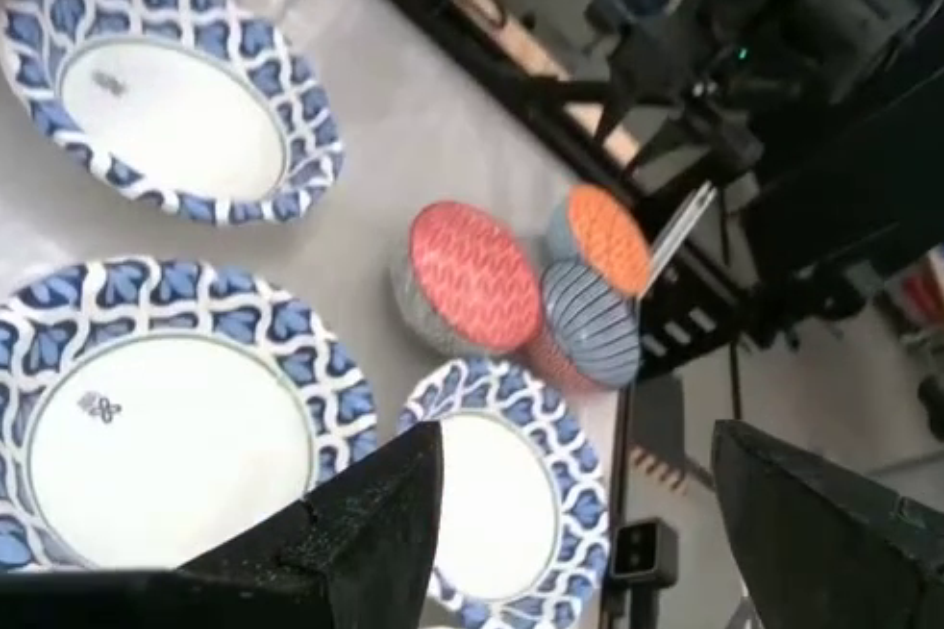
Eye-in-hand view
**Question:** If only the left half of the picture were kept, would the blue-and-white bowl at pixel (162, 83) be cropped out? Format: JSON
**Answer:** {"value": "no"}

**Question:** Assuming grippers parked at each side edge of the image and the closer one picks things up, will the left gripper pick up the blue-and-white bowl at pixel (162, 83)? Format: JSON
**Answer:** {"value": "yes"}

